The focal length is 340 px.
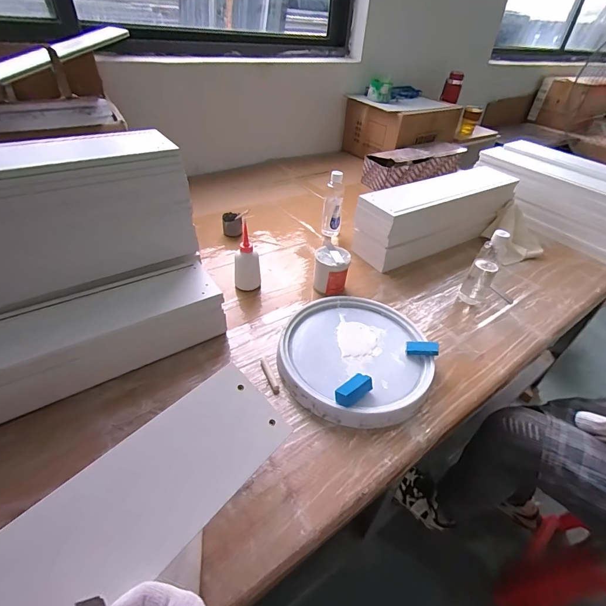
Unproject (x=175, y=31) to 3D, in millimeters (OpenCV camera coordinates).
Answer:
(-431, -916, 1153)

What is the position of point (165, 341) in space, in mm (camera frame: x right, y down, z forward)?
(-251, 70, 632)

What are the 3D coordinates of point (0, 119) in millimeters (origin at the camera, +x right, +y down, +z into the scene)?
(-592, -360, 674)

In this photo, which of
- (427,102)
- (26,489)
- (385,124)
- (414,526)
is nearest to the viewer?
(26,489)

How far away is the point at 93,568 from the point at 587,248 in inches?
56.21

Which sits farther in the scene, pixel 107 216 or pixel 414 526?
pixel 414 526

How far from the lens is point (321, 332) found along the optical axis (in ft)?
2.32

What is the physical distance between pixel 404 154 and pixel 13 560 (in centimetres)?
143.8

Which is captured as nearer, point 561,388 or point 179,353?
point 179,353

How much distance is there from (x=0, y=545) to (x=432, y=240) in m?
1.03

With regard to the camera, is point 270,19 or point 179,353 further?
point 270,19

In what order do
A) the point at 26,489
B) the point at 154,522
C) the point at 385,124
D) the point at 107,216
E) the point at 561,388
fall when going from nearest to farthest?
the point at 154,522
the point at 26,489
the point at 107,216
the point at 385,124
the point at 561,388

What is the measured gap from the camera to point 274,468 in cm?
51.3

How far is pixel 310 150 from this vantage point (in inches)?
66.86

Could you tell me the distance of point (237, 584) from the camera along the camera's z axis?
0.41m

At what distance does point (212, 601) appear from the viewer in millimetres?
397

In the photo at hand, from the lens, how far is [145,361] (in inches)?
24.91

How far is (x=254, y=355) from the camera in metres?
0.67

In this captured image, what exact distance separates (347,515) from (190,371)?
0.35m

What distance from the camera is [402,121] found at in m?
1.40

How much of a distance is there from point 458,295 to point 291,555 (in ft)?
2.25

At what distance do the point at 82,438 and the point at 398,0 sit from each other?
6.393 feet

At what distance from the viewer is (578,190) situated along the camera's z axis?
110.0cm
